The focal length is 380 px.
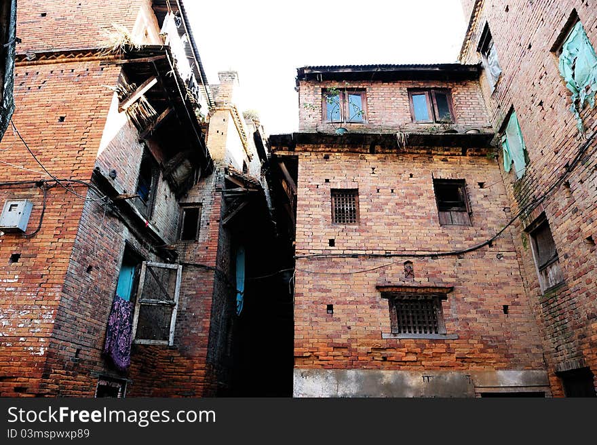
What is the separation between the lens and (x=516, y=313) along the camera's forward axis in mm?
7910

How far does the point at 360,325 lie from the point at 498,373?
109 inches

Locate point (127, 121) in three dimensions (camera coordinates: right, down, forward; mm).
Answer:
(-4202, -2471, 9273)

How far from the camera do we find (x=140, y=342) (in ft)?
28.4

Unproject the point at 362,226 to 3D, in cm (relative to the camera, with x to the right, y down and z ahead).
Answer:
(150, 9, 886)

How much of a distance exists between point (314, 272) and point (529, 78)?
6.45 meters

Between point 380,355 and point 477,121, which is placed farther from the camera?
point 477,121

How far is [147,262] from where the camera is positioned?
934 cm

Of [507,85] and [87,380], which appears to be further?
[507,85]

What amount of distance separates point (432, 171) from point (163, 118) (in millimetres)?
7166

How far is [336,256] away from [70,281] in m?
5.24

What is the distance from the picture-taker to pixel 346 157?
9805mm

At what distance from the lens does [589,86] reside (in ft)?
21.4

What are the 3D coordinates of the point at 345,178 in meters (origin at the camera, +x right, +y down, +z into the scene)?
(1.19, -1.10, 9.52)

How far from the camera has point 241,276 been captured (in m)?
13.4

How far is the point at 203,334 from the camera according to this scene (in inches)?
405

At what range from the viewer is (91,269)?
7.51m

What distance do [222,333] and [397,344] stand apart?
5.92 meters

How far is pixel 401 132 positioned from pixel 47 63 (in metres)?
8.93

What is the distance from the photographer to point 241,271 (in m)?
13.5
